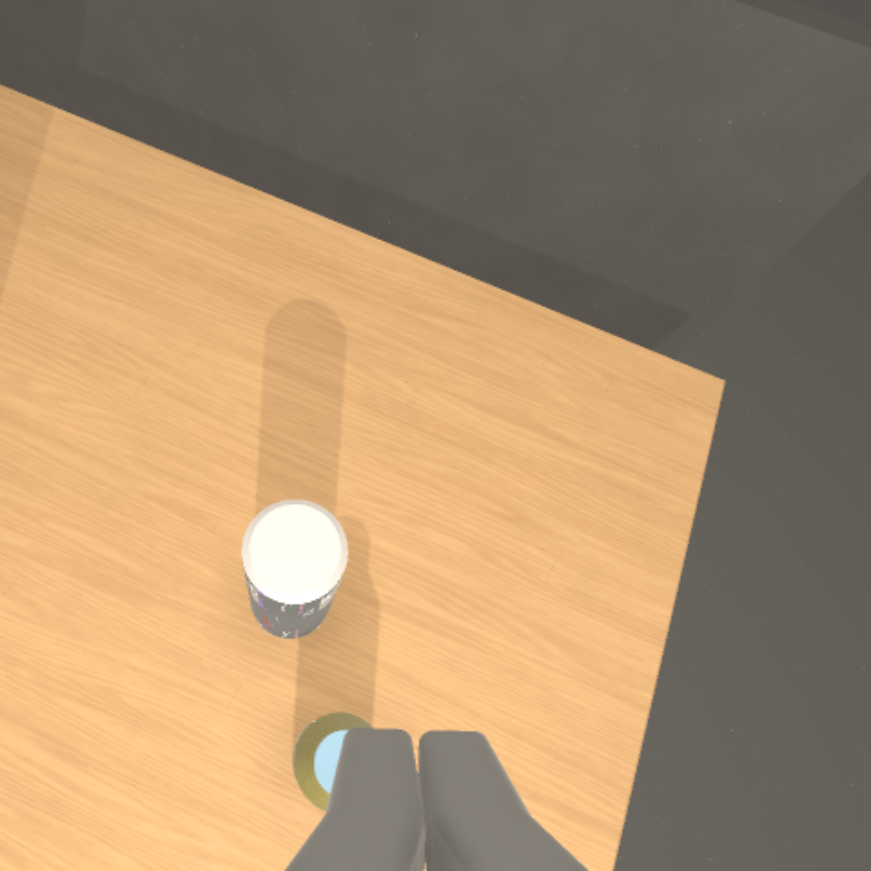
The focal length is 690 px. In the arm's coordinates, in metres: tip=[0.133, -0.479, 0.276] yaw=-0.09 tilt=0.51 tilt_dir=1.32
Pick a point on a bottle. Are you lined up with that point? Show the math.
Bottle: pixel (322, 753)
Spot straight below the gripper: (315, 749)
Offset right in the picture ≈ 0.002 m
Offset up in the picture ≈ -0.002 m
Picture right, in the arm's axes = (cos(yaw), sin(yaw)) = (cos(-0.09), sin(-0.09)) = (0.996, -0.090)
Picture up, in the arm's axes = (-sin(yaw), cos(yaw)) = (0.090, 0.996)
Move = offset right × picture right + offset up × picture up = 0.002 × (0.996, -0.090) + (-0.002) × (0.090, 0.996) = (0.002, -0.002) m
New position = tip + move = (0.133, -0.479) + (0.002, -0.002) = (0.135, -0.481) m
Distance to move = √(0.002² + (-0.002)²) = 0.003 m
Lined up (within 0.02 m)? 0.003 < 0.02, so yes
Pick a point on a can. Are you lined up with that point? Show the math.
Can: pixel (293, 567)
Spot straight below the gripper: (315, 749)
Offset right in the picture ≈ -0.016 m
Offset up in the picture ≈ 0.081 m
Picture right, in the arm's axes = (cos(yaw), sin(yaw)) = (cos(-0.09), sin(-0.09)) = (0.996, -0.090)
Picture up, in the arm's axes = (-sin(yaw), cos(yaw)) = (0.090, 0.996)
Move = offset right × picture right + offset up × picture up = -0.016 × (0.996, -0.090) + 0.081 × (0.090, 0.996) = (-0.009, 0.082) m
New position = tip + move = (0.133, -0.479) + (-0.009, 0.082) = (0.124, -0.397) m
Distance to move = √((-0.009)² + 0.082²) = 0.082 m
Lined up (within 0.02 m)? 0.082 ≥ 0.02, so no
